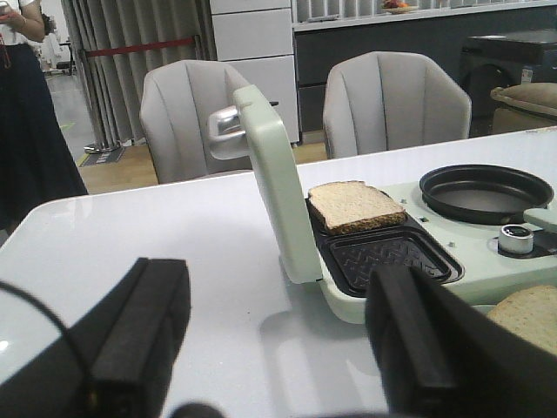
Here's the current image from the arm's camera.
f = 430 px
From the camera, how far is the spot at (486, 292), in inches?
17.5 inches.
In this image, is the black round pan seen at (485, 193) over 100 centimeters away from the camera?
No.
